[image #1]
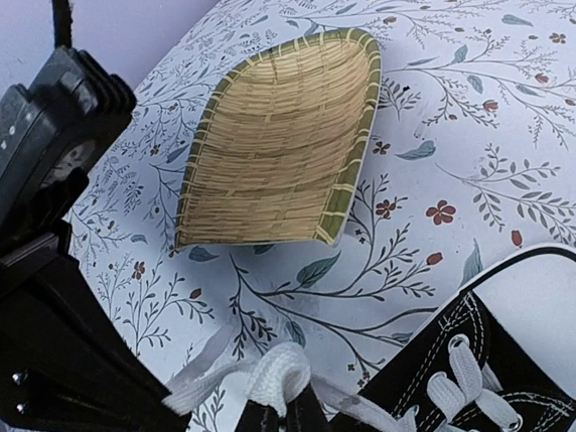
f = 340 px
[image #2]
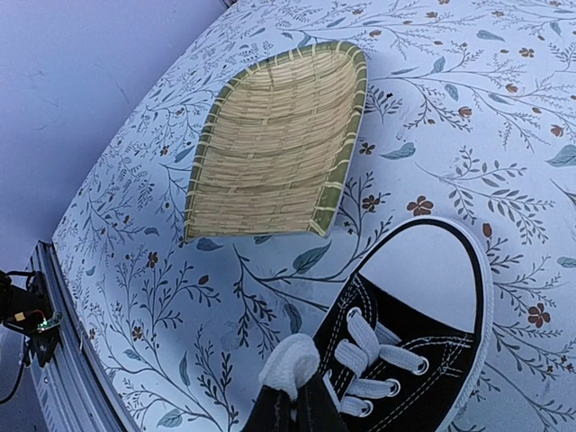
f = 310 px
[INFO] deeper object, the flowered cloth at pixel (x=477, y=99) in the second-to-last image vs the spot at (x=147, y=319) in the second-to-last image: The spot at (x=147, y=319) in the second-to-last image
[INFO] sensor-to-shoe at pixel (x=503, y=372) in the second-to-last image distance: 10.4 centimetres
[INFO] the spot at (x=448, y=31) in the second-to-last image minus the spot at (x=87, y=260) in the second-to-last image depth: -8.7 centimetres
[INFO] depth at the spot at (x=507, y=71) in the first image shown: 21.1 centimetres
